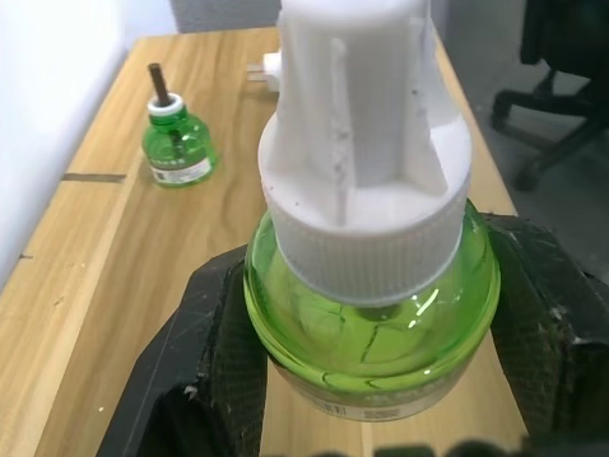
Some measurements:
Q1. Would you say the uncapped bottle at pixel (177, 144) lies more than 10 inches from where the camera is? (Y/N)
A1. Y

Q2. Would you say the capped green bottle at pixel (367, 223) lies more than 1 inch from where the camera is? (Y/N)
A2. Y

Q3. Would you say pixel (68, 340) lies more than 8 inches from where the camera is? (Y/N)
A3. Y

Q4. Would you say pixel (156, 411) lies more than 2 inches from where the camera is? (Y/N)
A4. Y

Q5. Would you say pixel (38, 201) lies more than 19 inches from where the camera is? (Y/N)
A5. N

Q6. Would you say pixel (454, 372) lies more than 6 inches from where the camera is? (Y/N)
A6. N

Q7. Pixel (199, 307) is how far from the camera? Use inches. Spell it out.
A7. Three inches

